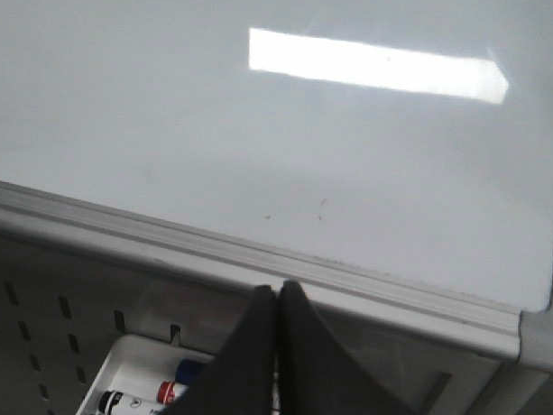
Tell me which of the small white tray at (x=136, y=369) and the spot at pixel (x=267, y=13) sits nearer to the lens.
The spot at pixel (x=267, y=13), I think.

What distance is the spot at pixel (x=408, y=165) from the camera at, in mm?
210 mm.

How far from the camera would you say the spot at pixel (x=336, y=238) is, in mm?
Estimated at 207 mm.

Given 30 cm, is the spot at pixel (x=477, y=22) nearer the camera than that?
yes

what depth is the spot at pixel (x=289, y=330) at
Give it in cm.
I'd say 9.0 cm.

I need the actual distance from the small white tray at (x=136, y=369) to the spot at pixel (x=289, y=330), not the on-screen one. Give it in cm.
Roughly 24.3 cm in a straight line.

